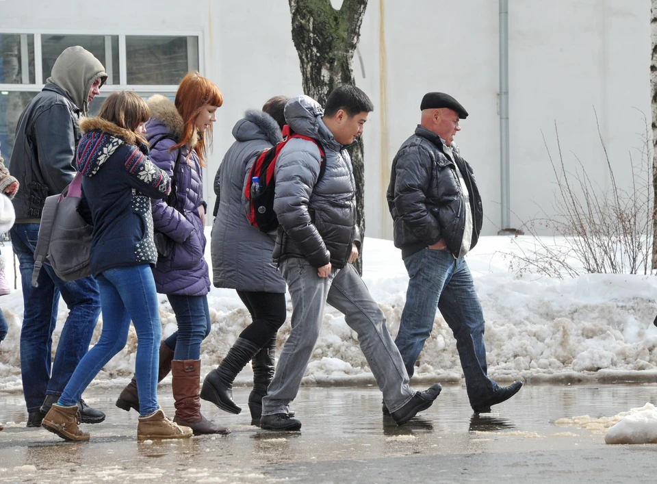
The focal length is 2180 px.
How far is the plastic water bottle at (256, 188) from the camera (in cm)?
1142.2
